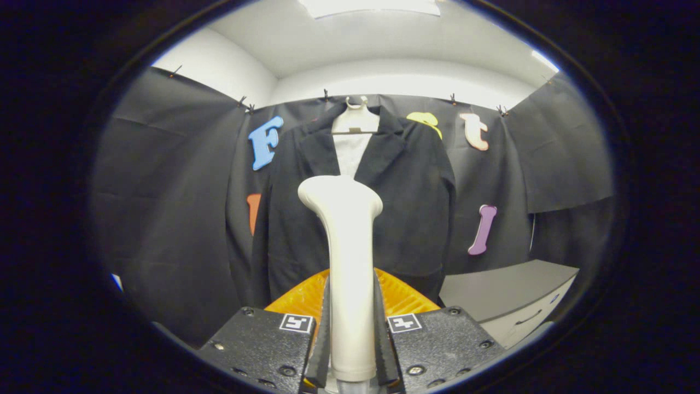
(1) Would you say the spot at (480,259) or the spot at (381,97) is farther from the camera?
A) the spot at (480,259)
B) the spot at (381,97)
Solution: B) the spot at (381,97)
(2) Would you say the spot at (401,303) or the spot at (494,198) is farther from the camera?
A) the spot at (401,303)
B) the spot at (494,198)
Solution: B) the spot at (494,198)
(3) Would you say the spot at (434,84) or the spot at (250,97) is farther from the camera?
A) the spot at (250,97)
B) the spot at (434,84)
Solution: A) the spot at (250,97)
(4) Compute the norm of the vector from the spot at (381,97) to the spot at (259,125).
A) 39.5 cm
B) 74.8 cm
Solution: B) 74.8 cm
